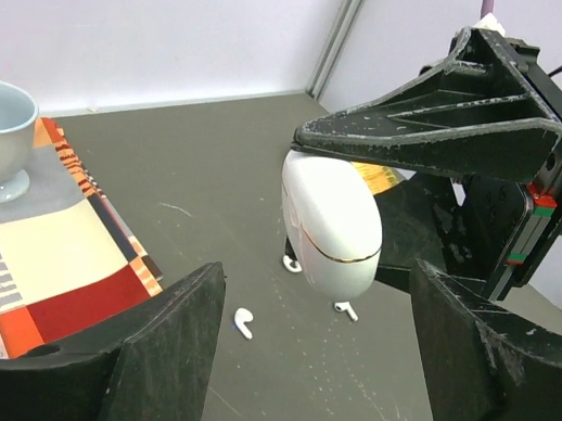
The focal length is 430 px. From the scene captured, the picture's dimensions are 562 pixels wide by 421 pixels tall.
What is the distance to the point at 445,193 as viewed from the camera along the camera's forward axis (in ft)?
0.646

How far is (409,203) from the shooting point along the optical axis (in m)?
0.190

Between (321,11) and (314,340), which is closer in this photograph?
(314,340)

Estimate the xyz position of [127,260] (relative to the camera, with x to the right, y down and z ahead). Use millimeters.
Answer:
(-150, 50, 427)

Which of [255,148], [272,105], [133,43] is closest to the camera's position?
[133,43]

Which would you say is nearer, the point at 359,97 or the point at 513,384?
the point at 513,384

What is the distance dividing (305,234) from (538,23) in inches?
27.14

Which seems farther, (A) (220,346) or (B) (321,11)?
(B) (321,11)

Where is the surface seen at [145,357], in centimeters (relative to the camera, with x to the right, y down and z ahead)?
(-2.7, 3.0, 8.7)

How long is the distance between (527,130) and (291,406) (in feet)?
1.116

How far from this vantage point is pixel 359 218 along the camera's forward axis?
12.3 centimetres

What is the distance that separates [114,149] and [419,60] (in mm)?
549

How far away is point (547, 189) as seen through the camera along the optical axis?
5.49 inches

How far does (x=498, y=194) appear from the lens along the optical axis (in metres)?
0.160

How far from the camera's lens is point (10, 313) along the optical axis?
364 mm

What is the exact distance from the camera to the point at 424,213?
0.610 ft

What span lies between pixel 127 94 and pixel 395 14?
0.499m

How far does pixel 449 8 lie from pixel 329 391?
2.131 feet

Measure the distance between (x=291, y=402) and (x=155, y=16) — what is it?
1.721 ft

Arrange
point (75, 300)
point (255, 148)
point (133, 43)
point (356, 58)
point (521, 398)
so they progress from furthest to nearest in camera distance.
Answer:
1. point (356, 58)
2. point (255, 148)
3. point (133, 43)
4. point (75, 300)
5. point (521, 398)

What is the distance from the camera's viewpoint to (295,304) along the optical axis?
1.554ft

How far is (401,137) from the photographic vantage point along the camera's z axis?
131mm

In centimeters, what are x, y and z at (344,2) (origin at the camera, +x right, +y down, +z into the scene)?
(12.4, -40.6, 82.4)
